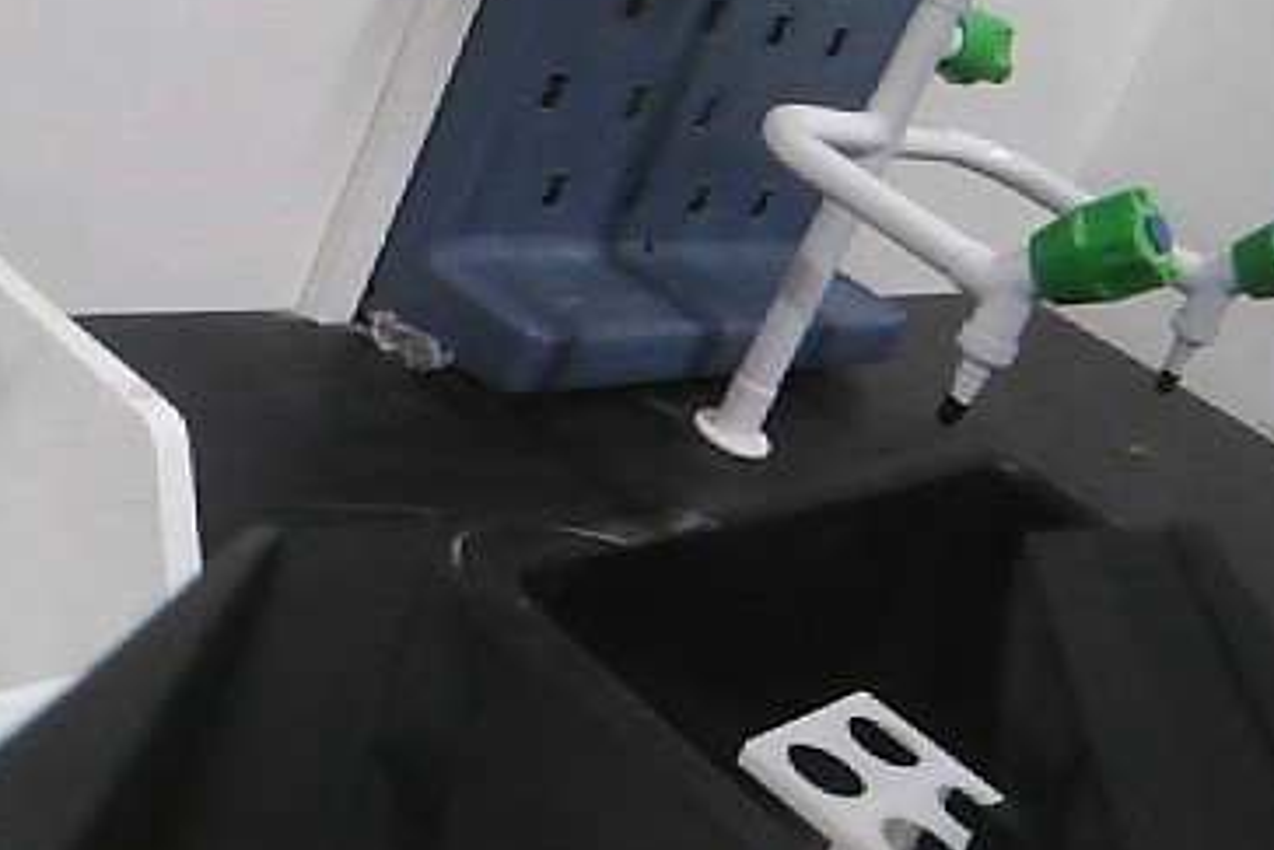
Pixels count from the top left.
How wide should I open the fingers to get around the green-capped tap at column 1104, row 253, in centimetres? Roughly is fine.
5 cm
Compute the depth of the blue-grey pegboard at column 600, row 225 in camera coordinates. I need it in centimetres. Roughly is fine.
95 cm
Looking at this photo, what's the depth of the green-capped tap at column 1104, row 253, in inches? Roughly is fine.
26 in
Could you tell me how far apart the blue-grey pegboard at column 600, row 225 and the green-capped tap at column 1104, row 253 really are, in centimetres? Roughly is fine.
36 cm
